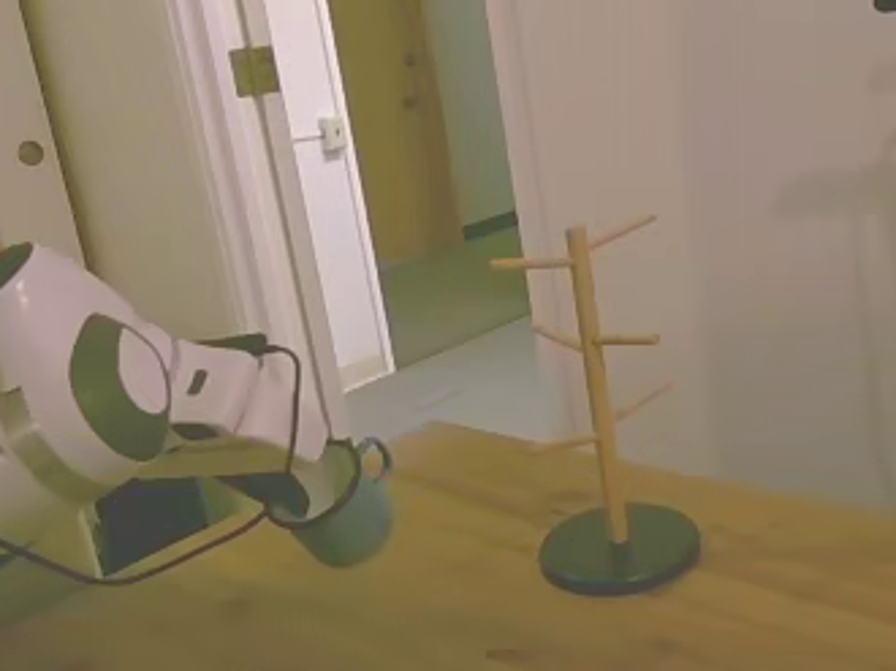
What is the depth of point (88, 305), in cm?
70.7
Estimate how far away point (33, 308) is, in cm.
67.2
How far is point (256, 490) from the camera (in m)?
0.89
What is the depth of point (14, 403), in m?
0.65
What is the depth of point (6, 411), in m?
0.64
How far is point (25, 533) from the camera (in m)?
0.67
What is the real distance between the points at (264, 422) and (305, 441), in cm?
3.9
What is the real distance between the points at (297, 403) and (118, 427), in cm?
17.0
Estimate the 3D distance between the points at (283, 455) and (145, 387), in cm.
14.6
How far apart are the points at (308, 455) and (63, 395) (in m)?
0.20
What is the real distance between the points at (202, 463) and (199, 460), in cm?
0.4
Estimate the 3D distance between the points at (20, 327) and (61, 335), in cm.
2.4
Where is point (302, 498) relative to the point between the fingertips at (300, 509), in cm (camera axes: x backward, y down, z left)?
1.1, -1.2, -0.5
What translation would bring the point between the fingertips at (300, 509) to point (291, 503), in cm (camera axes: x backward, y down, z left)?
2.8, -1.0, -0.1
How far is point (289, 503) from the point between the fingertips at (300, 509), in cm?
3.3
